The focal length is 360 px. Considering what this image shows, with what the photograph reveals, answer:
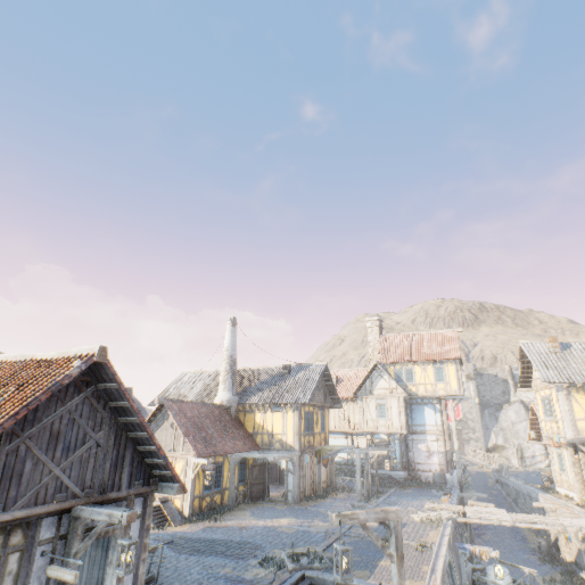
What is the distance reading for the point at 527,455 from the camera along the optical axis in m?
53.7

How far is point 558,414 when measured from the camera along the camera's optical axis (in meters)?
21.3

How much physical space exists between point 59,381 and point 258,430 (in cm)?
1941

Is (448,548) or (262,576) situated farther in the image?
(448,548)

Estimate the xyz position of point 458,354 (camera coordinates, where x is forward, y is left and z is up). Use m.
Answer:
(30.44, -13.97, -5.40)

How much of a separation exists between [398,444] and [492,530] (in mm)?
8648

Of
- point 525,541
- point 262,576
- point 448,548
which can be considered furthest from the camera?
point 525,541

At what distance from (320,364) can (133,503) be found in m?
19.2

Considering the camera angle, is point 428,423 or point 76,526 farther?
point 428,423

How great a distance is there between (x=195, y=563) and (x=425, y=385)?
934 inches

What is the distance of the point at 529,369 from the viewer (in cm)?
2465

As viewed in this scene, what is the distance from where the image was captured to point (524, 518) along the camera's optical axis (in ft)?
58.0

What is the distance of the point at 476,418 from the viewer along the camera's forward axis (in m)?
59.1

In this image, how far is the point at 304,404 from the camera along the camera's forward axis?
2438 cm

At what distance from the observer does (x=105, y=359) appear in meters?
7.47

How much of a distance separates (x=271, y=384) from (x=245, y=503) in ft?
25.3

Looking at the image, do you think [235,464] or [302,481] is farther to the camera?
[302,481]

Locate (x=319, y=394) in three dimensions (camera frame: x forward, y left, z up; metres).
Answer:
(26.44, -1.96, -7.60)

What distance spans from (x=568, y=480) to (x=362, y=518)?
87.3 feet

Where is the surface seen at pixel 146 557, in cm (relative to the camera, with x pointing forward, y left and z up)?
(873, 357, -651)

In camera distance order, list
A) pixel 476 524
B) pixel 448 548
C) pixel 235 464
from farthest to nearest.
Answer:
pixel 476 524
pixel 235 464
pixel 448 548

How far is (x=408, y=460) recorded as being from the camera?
30067 millimetres

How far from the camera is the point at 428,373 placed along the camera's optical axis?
31.0m
